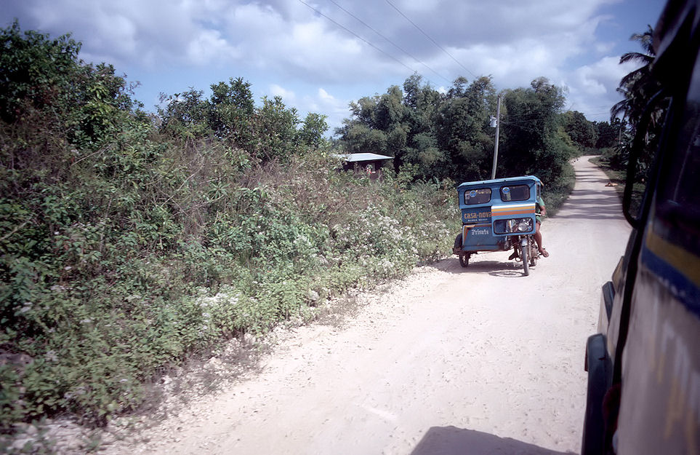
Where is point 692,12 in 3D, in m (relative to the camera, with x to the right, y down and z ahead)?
(1.19, -0.75, 1.40)

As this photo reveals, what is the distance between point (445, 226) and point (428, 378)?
8334mm

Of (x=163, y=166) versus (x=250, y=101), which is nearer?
(x=163, y=166)

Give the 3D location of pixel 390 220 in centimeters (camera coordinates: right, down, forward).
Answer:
(99, -18, 975)

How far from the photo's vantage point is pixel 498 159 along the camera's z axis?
27.3 m

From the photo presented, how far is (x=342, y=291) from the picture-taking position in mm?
6988

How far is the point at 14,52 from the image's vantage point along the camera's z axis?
293 inches

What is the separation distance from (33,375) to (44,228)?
2.68 meters

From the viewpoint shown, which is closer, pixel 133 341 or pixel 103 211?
pixel 133 341

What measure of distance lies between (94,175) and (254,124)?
6212 mm

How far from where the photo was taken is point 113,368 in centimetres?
364

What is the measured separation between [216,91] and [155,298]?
9.57m

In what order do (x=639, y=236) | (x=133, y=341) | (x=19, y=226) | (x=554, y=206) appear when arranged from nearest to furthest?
(x=639, y=236) → (x=133, y=341) → (x=19, y=226) → (x=554, y=206)

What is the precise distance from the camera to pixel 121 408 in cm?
349

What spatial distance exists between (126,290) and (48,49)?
5905 mm

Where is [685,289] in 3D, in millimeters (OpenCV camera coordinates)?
(940, 173, 1127)

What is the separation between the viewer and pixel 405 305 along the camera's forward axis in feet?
21.6

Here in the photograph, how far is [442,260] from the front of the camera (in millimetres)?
10320

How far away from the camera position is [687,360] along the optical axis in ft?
3.53

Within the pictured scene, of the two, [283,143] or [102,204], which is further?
[283,143]

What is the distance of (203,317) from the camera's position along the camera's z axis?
15.6 ft

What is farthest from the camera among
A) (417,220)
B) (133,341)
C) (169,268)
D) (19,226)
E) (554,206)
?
(554,206)

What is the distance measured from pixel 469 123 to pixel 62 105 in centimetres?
2496
